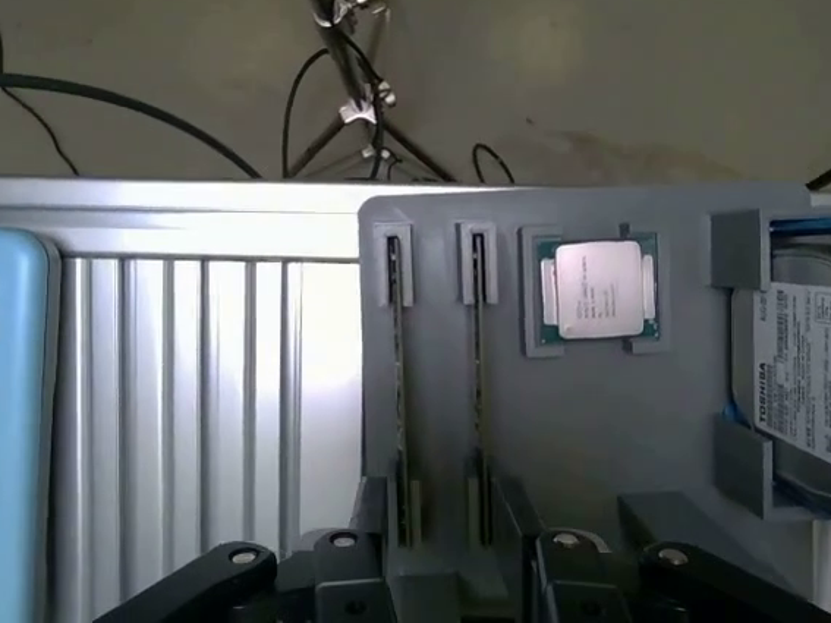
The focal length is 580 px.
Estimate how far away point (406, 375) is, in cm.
26.7
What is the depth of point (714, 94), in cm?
112.5
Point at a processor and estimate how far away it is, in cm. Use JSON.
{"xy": [595, 289], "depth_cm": 25.2}
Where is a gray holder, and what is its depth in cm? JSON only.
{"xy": [573, 433], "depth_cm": 26.7}
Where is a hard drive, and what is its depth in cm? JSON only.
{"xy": [808, 374], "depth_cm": 20.9}
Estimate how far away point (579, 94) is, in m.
1.125
